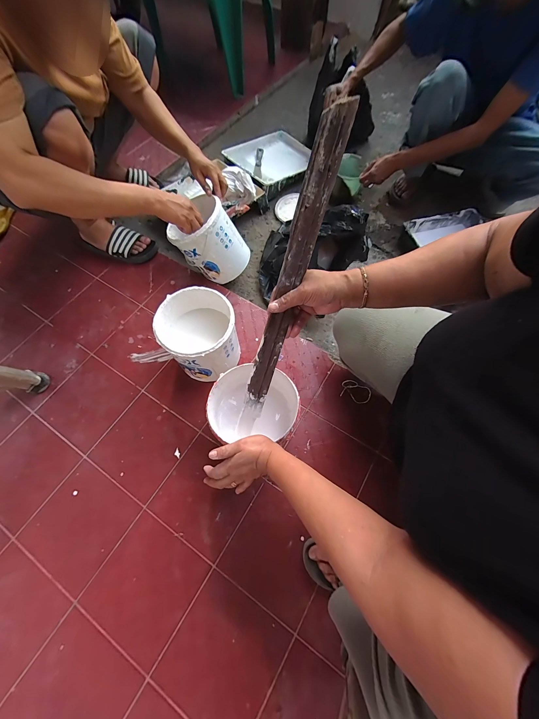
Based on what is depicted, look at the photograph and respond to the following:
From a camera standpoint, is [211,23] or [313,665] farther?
[211,23]

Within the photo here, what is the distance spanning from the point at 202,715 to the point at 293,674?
0.555ft

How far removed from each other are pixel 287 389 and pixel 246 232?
0.656 m

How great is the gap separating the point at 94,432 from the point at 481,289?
2.725ft

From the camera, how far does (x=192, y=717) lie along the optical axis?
0.449 metres

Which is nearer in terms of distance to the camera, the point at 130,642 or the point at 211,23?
the point at 130,642

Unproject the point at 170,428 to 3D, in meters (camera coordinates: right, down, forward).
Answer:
(-0.252, 0.177, 0.657)

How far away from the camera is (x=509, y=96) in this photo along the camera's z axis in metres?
0.691

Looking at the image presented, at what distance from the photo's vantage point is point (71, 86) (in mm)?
559

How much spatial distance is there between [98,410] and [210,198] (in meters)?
0.646

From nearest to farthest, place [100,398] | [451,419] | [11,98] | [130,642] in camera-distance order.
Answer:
[451,419], [11,98], [130,642], [100,398]

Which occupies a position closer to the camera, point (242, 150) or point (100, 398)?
point (100, 398)

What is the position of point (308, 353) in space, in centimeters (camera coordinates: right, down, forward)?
(11.3, -1.8, 74.5)

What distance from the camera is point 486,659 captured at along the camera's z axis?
15.0 centimetres

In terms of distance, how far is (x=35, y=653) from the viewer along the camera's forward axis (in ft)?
1.579

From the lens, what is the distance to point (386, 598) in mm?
226

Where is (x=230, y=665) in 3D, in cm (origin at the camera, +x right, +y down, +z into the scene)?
(-7.3, 56.9, 47.8)

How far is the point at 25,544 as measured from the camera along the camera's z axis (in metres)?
0.549

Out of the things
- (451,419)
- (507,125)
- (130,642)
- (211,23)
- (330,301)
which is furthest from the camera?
(211,23)

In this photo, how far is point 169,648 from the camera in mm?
488

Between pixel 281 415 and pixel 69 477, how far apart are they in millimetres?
520

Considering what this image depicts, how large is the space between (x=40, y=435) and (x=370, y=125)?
5.382ft

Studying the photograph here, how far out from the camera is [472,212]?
897mm
